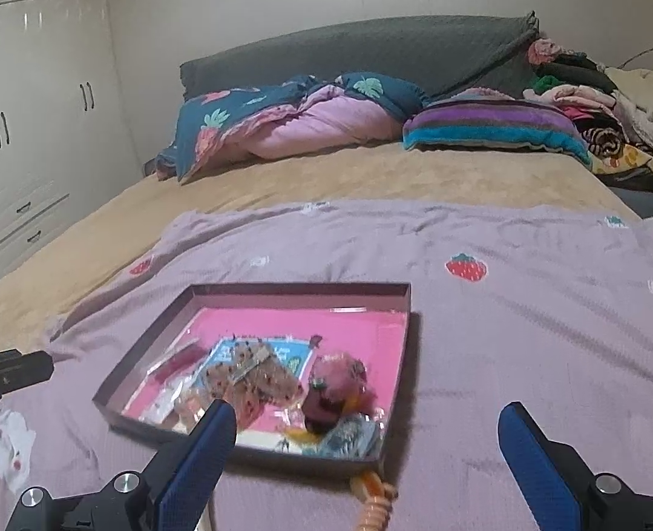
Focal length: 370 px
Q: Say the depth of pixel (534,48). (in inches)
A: Maybe 59.0 inches.
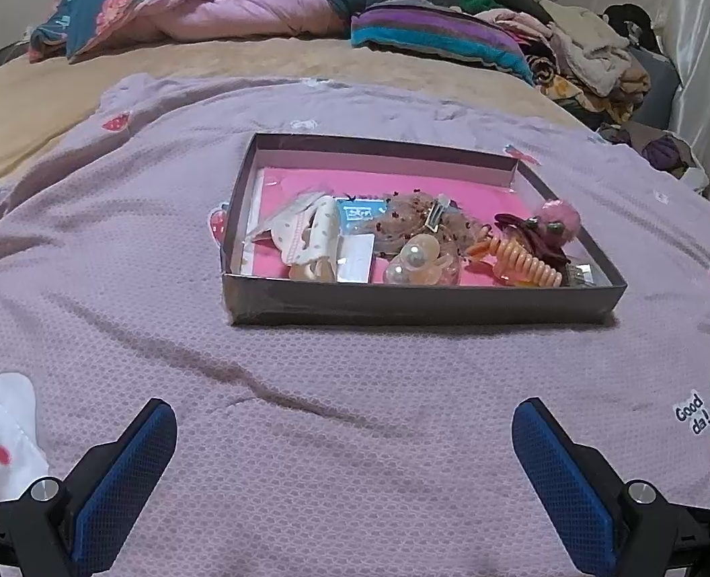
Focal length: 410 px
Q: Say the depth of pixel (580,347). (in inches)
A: Maybe 10.9 inches.
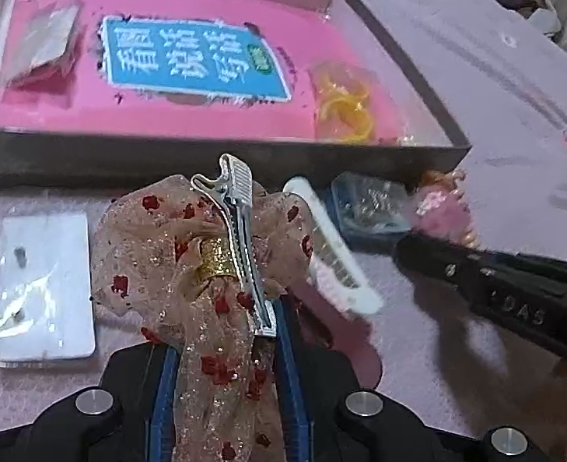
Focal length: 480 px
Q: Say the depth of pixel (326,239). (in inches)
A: Maybe 8.7 inches.
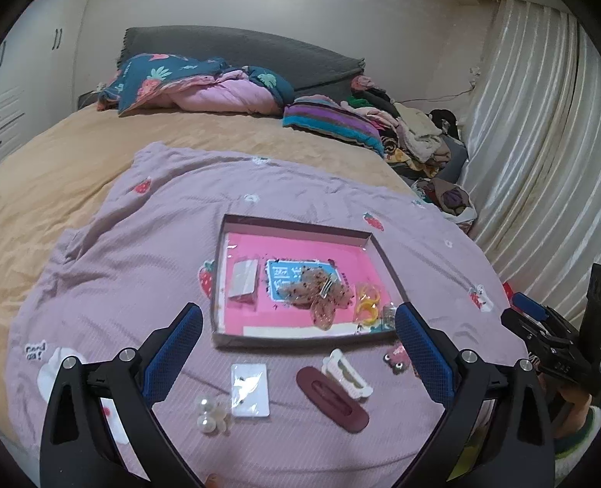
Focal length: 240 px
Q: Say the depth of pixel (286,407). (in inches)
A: Maybe 8.8 inches.
